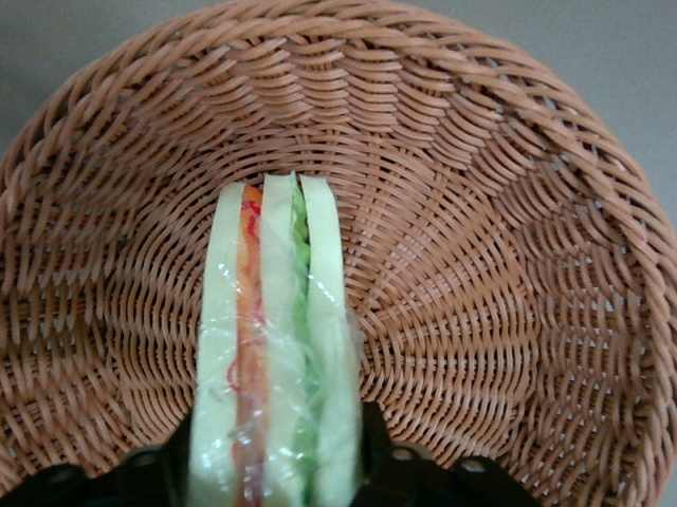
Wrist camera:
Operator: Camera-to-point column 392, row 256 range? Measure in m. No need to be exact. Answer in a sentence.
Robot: The camera is 0.19 meters from point column 392, row 256.
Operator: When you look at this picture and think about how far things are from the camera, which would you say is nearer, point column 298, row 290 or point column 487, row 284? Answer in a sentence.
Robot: Point column 298, row 290 is closer to the camera.
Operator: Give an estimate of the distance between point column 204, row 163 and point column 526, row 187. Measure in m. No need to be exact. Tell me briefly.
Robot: Just about 0.14 meters.
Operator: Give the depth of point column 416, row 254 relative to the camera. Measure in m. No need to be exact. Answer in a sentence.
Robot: Its depth is about 0.19 meters.
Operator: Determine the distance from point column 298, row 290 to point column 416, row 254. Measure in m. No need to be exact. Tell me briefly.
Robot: Straight line: 0.08 meters.
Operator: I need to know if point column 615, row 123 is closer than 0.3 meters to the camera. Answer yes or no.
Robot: yes
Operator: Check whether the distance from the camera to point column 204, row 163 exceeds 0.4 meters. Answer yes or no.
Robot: no
